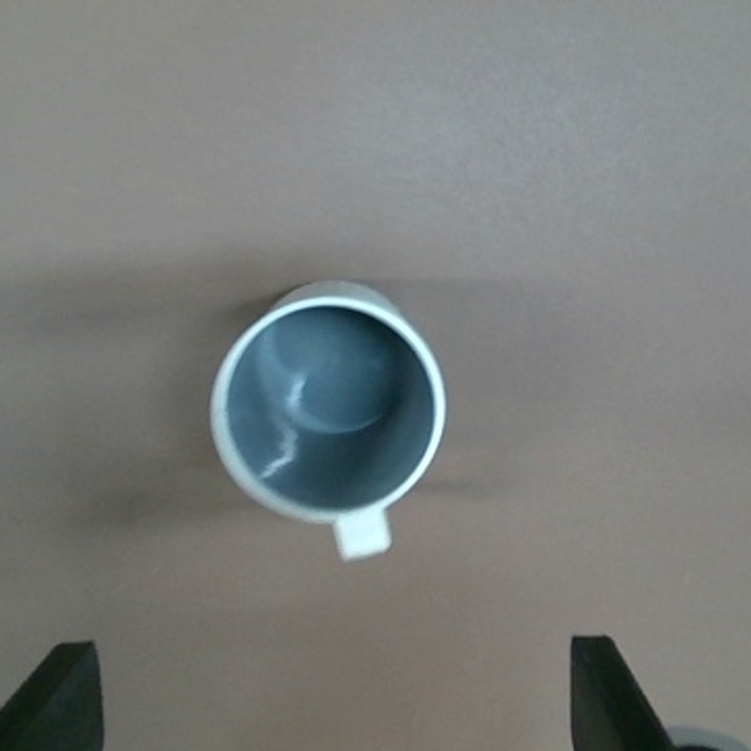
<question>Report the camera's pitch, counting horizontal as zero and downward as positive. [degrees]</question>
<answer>78°.</answer>
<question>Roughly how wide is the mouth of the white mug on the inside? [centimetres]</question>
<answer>7.9 cm.</answer>
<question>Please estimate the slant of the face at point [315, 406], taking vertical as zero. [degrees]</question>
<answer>87°.</answer>
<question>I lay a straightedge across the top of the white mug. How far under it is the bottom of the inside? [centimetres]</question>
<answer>9.1 cm.</answer>
